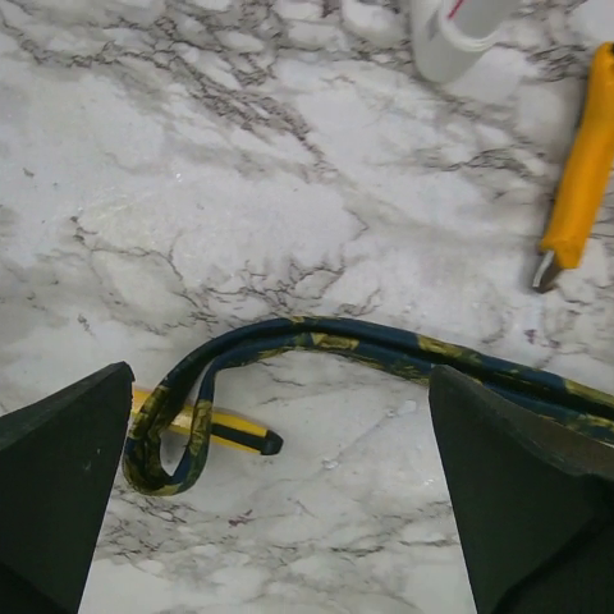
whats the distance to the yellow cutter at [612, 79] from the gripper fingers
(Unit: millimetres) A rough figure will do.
268
